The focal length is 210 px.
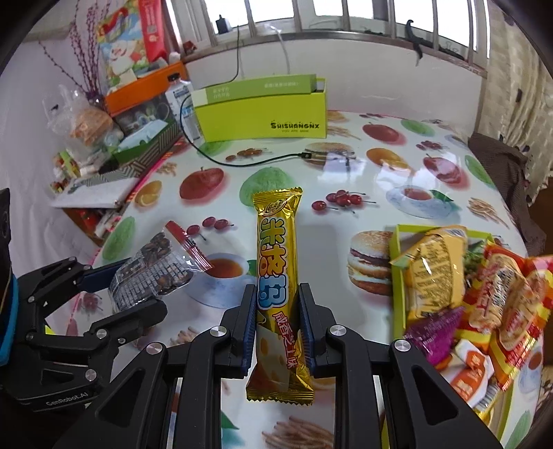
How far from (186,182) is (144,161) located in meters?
0.194

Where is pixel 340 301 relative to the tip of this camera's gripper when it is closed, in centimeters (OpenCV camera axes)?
(6.3, 2.8, 6.6)

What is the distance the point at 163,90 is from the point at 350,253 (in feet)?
2.109

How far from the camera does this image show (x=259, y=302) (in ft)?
0.370

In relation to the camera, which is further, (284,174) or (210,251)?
(284,174)

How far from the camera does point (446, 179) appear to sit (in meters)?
0.267

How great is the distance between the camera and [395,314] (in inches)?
6.55

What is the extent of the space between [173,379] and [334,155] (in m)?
0.359

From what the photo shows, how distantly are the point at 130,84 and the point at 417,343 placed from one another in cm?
80.0

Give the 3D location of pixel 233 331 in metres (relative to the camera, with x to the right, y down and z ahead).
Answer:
(-0.018, 0.041, 0.083)

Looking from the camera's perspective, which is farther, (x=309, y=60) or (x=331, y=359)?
(x=309, y=60)

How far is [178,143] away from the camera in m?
0.464

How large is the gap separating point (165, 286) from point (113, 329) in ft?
0.162

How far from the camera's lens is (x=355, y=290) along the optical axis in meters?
0.199

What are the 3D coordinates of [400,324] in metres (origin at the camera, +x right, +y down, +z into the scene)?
(0.105, 0.076, 0.147)

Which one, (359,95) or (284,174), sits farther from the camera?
(359,95)

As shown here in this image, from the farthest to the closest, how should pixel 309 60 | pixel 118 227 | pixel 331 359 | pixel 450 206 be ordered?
pixel 309 60 > pixel 118 227 > pixel 450 206 > pixel 331 359

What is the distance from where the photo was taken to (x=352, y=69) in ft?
1.451

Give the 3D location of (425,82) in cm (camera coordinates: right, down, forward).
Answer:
(43.7, -44.7, 38.3)

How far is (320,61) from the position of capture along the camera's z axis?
44.7cm

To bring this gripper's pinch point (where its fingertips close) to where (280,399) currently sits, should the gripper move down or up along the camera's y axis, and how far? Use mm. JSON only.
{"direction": "down", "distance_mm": 52}

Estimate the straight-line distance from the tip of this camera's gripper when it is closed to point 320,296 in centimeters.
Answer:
8.8

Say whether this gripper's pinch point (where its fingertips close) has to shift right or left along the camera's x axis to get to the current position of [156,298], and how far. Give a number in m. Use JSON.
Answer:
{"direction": "left", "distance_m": 0.083}

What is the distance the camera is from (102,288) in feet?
0.435

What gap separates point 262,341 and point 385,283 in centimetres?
15.3

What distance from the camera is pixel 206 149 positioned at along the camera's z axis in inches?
16.32

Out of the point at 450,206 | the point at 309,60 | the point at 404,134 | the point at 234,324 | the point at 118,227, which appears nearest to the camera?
the point at 234,324
